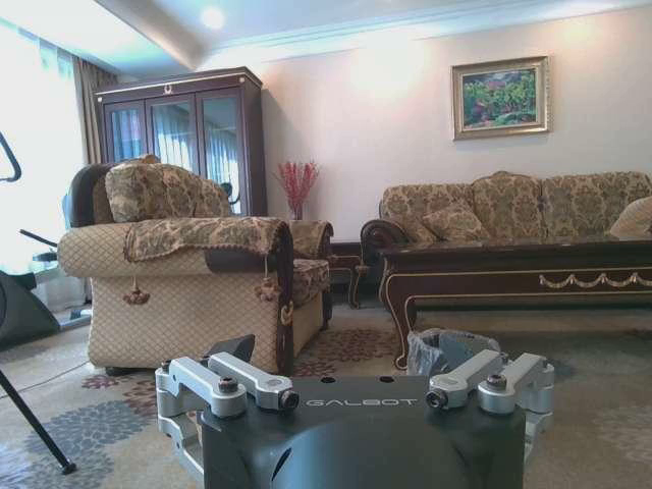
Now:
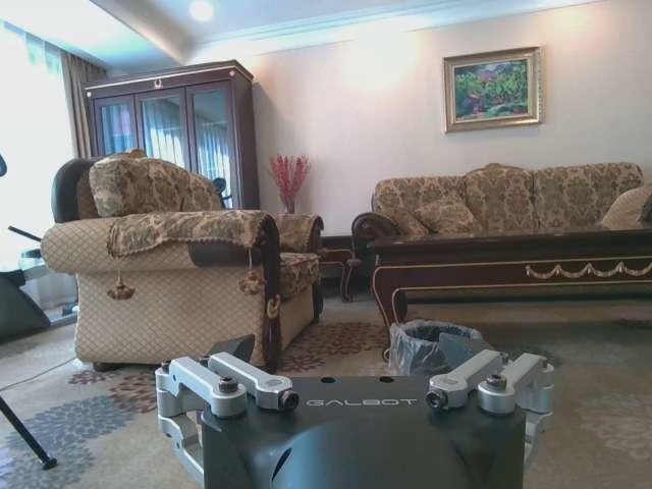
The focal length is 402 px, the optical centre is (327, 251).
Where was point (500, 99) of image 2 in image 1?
[508, 107]
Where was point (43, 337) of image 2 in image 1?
[53, 341]
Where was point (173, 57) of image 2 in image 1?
[184, 63]
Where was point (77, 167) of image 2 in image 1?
[94, 173]
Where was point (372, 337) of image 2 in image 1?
[382, 344]
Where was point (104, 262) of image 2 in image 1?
[120, 267]
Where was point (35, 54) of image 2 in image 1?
[47, 60]
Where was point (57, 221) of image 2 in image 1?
[73, 226]
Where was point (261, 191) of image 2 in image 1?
[269, 196]
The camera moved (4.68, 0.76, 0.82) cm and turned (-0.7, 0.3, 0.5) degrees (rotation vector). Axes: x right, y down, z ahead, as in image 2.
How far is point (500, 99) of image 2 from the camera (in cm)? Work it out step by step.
In image 1: (508, 107)
Lens distortion: small
With the camera's turn undone = (508, 107) rotated by (0.7, -0.3, -0.5) degrees = (505, 100)
Parallax in x = 505 - 500 = 5 px, too small to triangulate
Depth by eye: about 332.0 cm
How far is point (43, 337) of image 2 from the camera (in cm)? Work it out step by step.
In image 1: (53, 341)
Lens distortion: small
With the camera's turn undone = (53, 341) rotated by (0.7, -0.3, -0.5) degrees = (51, 339)
Parallax in x = 51 - 43 = 8 px, too small to triangulate
Depth by eye: about 232.9 cm
